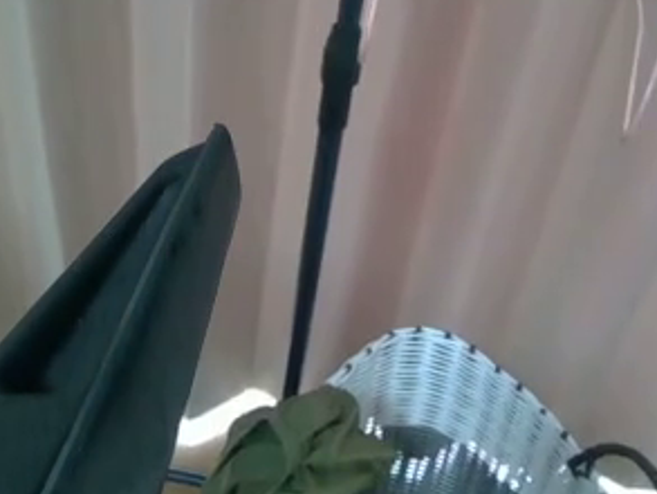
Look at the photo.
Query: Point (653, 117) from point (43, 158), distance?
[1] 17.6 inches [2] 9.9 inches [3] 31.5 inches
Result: 3
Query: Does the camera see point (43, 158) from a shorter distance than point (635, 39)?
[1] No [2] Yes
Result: 1
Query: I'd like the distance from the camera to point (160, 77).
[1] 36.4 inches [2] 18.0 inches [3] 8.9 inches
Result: 1
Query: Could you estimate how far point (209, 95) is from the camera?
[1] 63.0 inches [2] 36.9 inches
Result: 2
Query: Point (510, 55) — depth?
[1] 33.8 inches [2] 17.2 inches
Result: 1
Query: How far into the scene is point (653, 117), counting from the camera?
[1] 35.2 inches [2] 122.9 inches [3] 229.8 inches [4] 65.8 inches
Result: 1
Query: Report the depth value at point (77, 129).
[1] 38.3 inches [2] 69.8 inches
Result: 1
